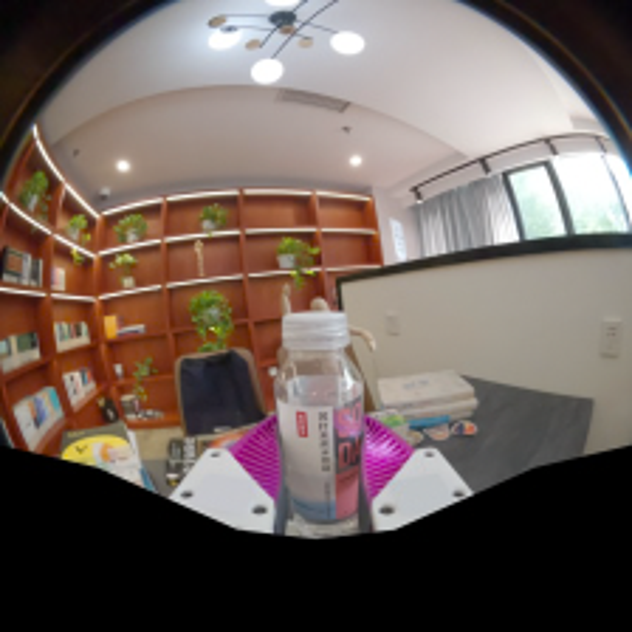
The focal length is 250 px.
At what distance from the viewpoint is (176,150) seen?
141.9 centimetres

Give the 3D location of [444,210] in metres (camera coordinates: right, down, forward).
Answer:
(1.574, -1.297, 2.567)

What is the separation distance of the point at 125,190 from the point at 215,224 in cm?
114.8

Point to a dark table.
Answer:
(523,424)

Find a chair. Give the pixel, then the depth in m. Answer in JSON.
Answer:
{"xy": [215, 387], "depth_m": 0.938}

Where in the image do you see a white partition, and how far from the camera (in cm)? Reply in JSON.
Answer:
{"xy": [509, 311], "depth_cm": 55.6}

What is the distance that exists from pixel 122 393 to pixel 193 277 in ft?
4.970

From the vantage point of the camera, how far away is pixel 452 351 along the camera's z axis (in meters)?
0.777

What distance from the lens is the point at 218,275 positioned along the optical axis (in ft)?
7.537

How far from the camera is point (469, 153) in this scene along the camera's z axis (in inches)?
67.30

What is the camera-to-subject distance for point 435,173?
225.8 cm

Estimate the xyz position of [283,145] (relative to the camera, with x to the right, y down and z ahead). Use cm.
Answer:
(-29.6, -147.5, 176.1)

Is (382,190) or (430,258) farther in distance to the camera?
(382,190)

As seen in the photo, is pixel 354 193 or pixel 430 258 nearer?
pixel 430 258

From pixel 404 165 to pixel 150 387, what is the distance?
142.42 inches

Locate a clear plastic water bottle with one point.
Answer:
(320, 404)

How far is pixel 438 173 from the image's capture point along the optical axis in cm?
223.0

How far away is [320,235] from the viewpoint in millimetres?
2544

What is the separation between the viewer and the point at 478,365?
67.5 cm

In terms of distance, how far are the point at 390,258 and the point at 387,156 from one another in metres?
1.242

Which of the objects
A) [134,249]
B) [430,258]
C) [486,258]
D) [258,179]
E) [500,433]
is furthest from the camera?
[258,179]
